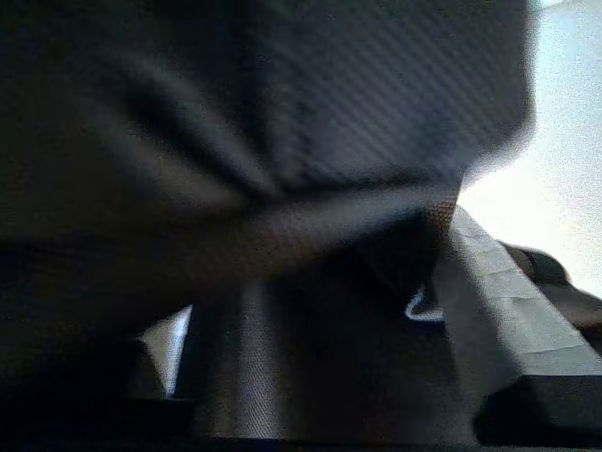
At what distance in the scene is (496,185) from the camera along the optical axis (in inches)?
26.00

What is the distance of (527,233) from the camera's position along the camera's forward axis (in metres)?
0.632

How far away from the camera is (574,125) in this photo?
2.029ft

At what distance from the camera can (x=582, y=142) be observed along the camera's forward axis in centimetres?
61.2

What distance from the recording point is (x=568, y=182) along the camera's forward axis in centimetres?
61.6

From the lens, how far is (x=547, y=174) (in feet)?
2.064

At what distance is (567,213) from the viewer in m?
0.613

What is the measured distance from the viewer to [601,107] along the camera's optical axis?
60.5 cm

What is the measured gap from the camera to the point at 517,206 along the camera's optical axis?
645 millimetres

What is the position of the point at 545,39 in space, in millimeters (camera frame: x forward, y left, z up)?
(639, -370, 282)
